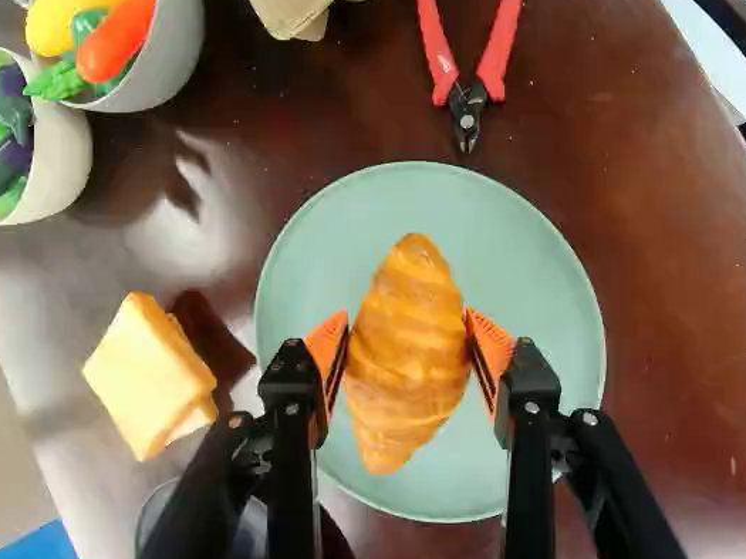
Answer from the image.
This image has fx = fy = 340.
Question: What's the real length of the croissant, longest dimension (cm)?
Answer: 12.9 centimetres.

Question: Verify: width of the croissant > 3.8 centimetres? Answer yes or no.
Answer: Yes.

Question: I'd like the distance from the camera to the croissant. Give it in cm.
Answer: 16.2 centimetres.

Question: Range to the round green plate (cm)?
Answer: 21.3 centimetres.

Question: Can you estimate how far the round green plate is from the croissant (cm)?
Answer: 11.6 centimetres.

